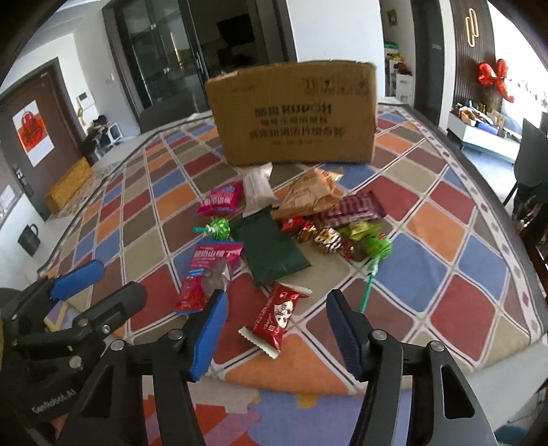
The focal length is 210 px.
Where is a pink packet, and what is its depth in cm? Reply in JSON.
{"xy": [221, 202], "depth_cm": 23.3}
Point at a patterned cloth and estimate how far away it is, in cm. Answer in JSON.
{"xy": [451, 281], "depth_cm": 14.7}
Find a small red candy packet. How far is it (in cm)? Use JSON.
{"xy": [214, 260], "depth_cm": 19.3}
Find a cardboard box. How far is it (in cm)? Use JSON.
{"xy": [291, 112], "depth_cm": 24.1}
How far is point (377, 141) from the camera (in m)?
0.330
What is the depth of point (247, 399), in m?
0.121
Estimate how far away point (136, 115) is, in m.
1.442
